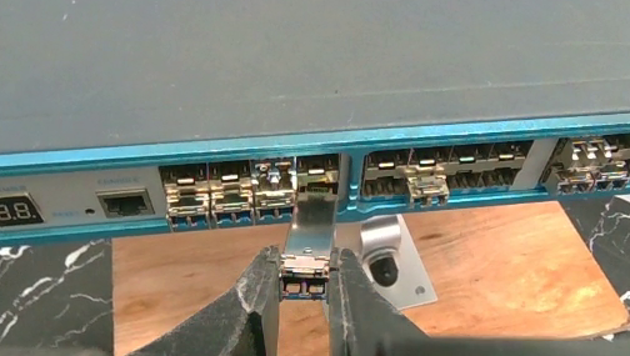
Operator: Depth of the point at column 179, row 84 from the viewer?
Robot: 18.1 centimetres.
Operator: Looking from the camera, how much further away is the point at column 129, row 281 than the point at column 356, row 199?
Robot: 27.5 centimetres.
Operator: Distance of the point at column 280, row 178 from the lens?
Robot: 17.4 centimetres.
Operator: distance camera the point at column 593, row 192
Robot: 20.1 centimetres.
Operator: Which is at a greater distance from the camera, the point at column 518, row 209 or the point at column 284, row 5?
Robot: The point at column 518, row 209.
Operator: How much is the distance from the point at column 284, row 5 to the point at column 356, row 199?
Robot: 8.2 centimetres.
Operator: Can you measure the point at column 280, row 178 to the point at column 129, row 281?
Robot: 33.9 centimetres.
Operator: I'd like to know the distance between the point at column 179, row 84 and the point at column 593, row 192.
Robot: 15.6 centimetres.
